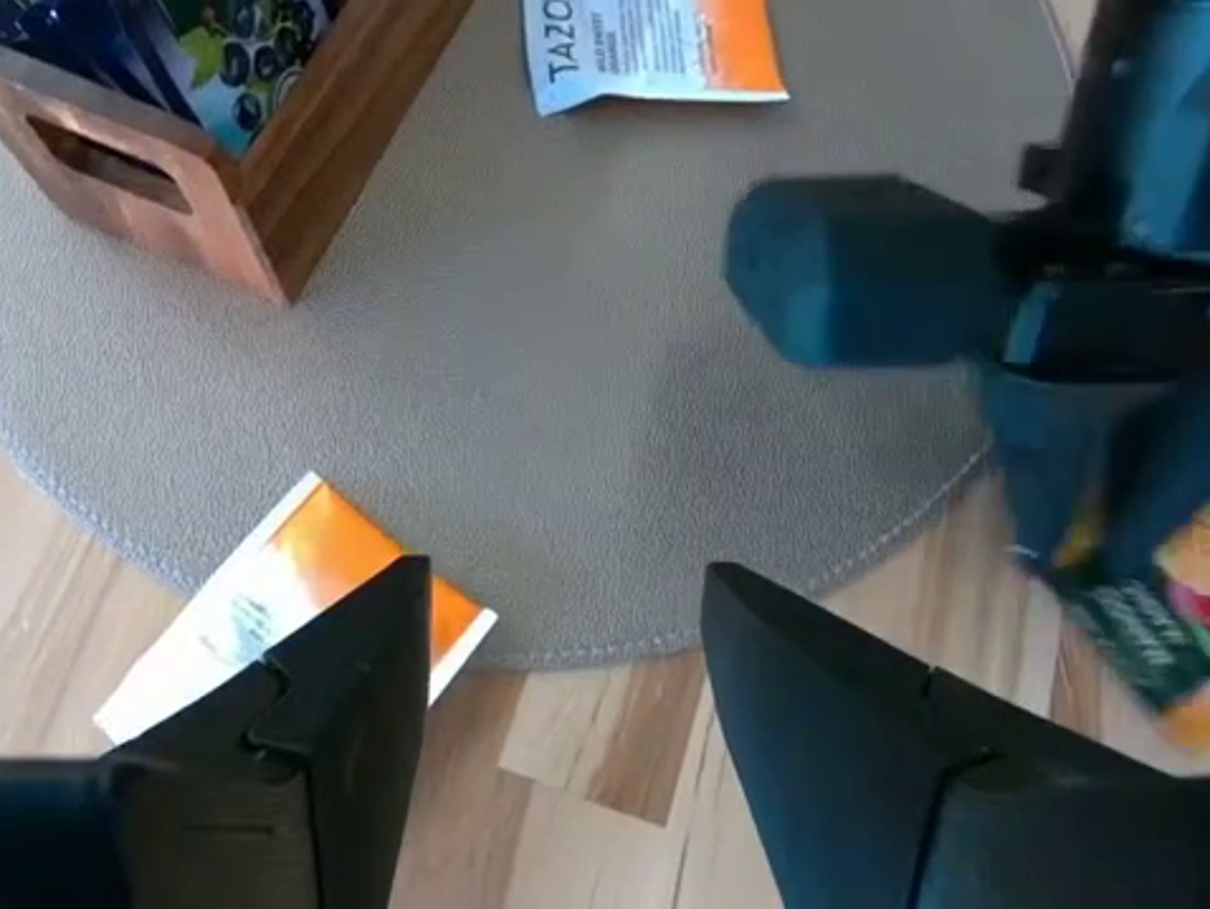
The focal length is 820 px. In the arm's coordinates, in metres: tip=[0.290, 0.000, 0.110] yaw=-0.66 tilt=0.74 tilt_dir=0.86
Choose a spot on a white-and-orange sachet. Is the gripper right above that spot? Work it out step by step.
White-and-orange sachet: at (656, 51)
Spot straight below the gripper: (529, 695)
Offset right in the picture ≈ 0.041 m
Offset up in the picture ≈ 0.199 m
Picture right, in the arm's axes = (cos(yaw), sin(yaw)) = (cos(-0.66), sin(-0.66)) = (0.790, -0.613)
Picture up, in the arm's axes = (-sin(yaw), cos(yaw)) = (0.613, 0.790)
Move = offset right · picture right + offset up · picture up = 0.041 · (0.790, -0.613) + 0.199 · (0.613, 0.790) = (0.154, 0.132) m
Goal = tip + move = (0.290, 0.000) + (0.154, 0.132) = (0.444, 0.132) m
Length of the move = √(0.154² + 0.132²) = 0.203 m
Lined up (within 0.02 m)? 0.203 ≥ 0.02, so no
